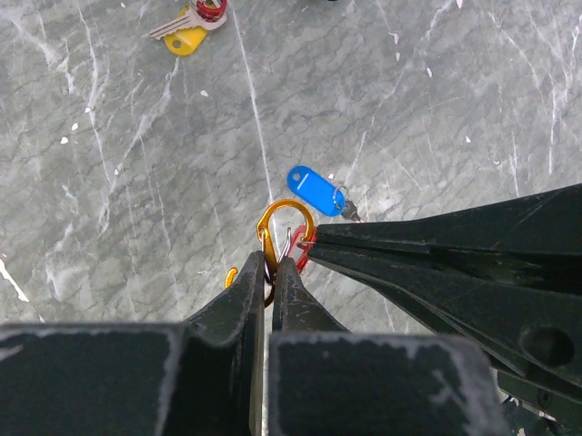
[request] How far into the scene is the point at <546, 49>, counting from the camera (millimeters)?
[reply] Roughly 338 mm.
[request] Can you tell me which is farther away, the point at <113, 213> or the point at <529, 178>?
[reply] It would be the point at <529, 178>.
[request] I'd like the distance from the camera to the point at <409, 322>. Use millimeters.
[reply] Its depth is about 286 mm.
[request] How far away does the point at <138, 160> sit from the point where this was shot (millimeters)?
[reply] The camera is 232 mm from the point at <138, 160>.
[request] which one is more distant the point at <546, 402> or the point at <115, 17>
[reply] The point at <115, 17> sits farther back.
